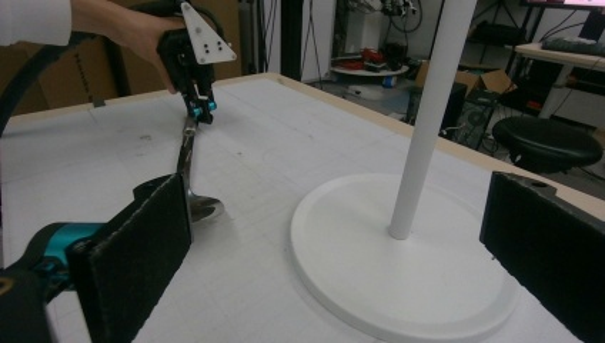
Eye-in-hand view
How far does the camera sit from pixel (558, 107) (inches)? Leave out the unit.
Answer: 65.5
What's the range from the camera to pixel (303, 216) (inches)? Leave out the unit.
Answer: 12.2
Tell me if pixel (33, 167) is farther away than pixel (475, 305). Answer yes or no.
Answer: Yes.
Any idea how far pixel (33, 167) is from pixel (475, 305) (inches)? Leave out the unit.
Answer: 20.1
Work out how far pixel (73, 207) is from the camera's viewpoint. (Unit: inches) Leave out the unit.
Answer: 13.0
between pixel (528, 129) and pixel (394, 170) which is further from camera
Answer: pixel (528, 129)
